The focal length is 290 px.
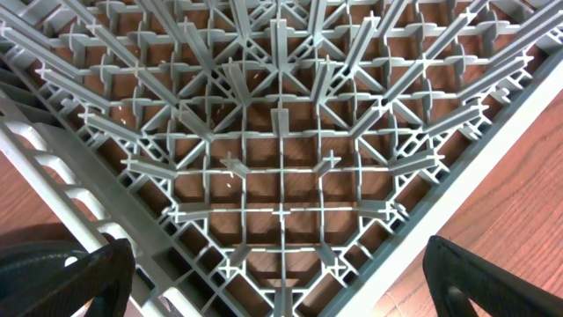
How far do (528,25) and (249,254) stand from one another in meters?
0.370

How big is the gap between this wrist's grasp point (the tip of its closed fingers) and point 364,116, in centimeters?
17.9

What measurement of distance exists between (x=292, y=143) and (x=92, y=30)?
0.670 ft

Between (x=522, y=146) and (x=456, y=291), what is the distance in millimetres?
301

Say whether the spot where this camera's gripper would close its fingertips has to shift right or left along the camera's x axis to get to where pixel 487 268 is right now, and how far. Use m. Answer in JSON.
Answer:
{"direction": "right", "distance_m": 0.053}

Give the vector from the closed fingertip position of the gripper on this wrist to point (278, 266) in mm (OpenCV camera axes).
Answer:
(0, 75, 191)

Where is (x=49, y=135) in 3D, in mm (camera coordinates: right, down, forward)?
(-209, -20, 257)

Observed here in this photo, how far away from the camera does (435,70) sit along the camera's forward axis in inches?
11.93

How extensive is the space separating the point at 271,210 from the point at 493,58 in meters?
0.275

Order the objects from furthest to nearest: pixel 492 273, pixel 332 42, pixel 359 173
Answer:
pixel 332 42
pixel 359 173
pixel 492 273

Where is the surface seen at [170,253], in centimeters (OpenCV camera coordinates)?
(-10.2, 9.0, 26.6)

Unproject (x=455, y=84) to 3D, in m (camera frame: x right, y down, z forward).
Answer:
(0.187, -0.078, 0.300)

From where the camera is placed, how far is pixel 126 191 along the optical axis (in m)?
0.281

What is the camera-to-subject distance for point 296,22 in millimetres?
311

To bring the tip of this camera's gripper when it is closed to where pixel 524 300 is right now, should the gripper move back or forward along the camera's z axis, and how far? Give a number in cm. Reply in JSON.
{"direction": "back", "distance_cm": 3.5}

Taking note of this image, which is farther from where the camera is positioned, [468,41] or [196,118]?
[468,41]

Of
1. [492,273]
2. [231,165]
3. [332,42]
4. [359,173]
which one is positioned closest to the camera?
[492,273]

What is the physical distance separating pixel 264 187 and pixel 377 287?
140 millimetres

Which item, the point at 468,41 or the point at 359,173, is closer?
the point at 359,173

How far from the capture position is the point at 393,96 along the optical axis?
280 millimetres

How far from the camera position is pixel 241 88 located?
25.4 centimetres

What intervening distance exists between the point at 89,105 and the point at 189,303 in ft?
0.757

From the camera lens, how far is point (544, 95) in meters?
0.275

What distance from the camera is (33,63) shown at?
0.326 meters

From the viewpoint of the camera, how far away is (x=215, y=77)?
0.308m

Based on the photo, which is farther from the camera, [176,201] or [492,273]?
[176,201]

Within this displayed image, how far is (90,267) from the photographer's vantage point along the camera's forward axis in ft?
0.235
